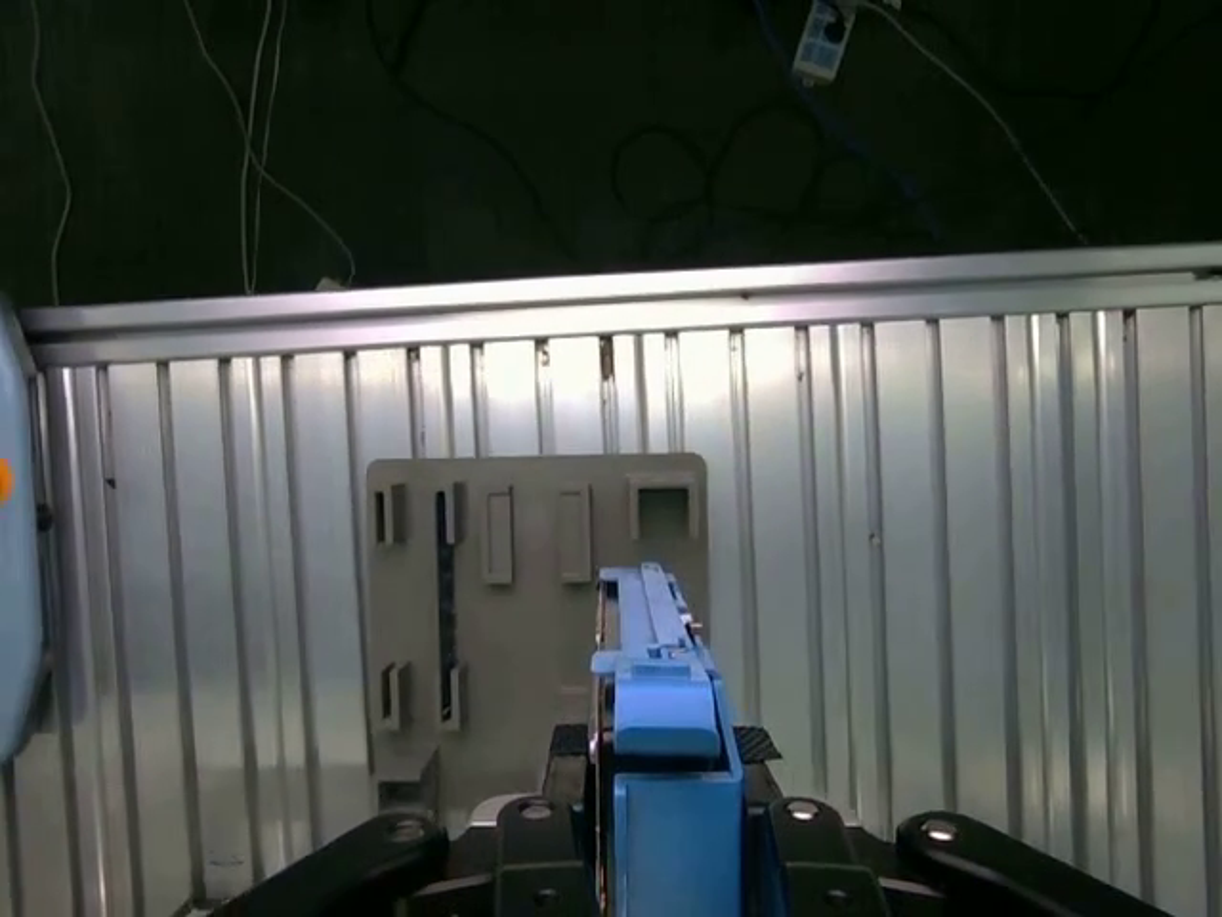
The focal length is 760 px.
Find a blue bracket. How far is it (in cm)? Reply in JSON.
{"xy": [676, 803], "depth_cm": 12.7}
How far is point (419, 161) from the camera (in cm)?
130.8
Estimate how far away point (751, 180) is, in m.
1.286
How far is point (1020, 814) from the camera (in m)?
0.465
